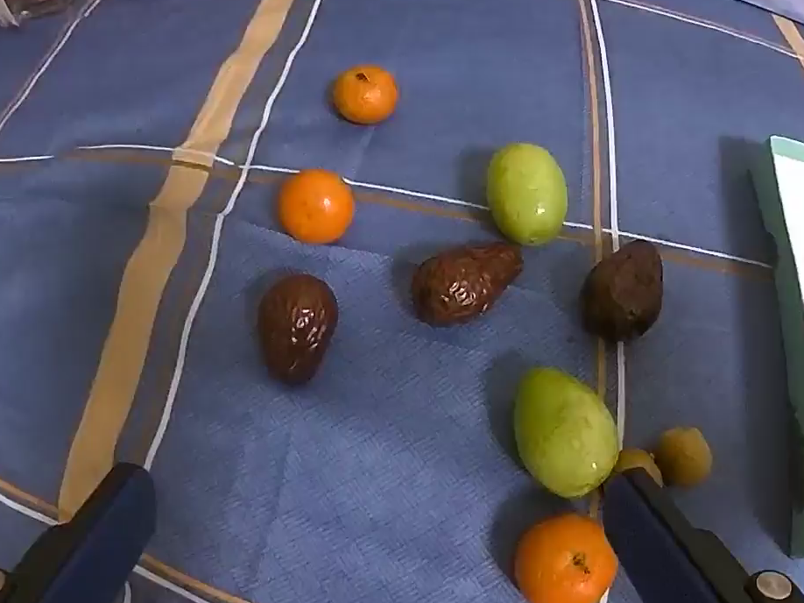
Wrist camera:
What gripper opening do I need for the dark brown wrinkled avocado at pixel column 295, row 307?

3.2 cm

